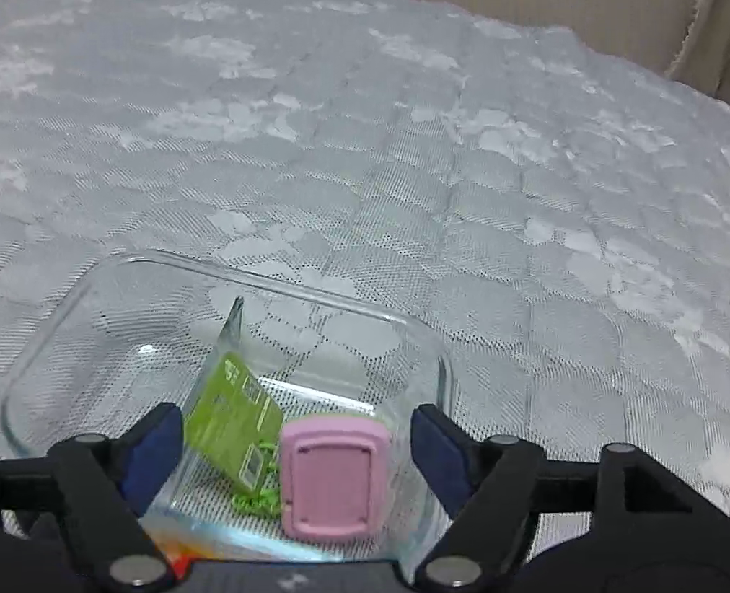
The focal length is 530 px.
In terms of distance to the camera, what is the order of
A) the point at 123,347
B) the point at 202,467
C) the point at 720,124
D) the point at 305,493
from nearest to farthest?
the point at 305,493 → the point at 202,467 → the point at 123,347 → the point at 720,124

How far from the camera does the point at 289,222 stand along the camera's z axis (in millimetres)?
404

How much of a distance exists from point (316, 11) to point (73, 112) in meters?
0.561

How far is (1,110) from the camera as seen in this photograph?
483mm

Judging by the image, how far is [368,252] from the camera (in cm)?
39.3

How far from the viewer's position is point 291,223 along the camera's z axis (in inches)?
15.91

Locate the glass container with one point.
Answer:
(56, 335)

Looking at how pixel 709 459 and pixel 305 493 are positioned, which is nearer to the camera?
pixel 305 493

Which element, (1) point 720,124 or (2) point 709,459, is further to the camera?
(1) point 720,124

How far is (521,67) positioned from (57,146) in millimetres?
720

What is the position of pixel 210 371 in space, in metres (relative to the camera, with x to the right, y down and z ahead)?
(-0.072, 0.035, 0.244)

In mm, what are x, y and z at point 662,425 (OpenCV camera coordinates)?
(203, 86, 316)

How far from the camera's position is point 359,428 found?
0.215 meters

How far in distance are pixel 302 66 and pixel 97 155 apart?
32.6 centimetres

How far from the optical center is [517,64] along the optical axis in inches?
32.88

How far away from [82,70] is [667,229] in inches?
28.66

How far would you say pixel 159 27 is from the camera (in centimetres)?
74.2

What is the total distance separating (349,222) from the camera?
1.366 ft
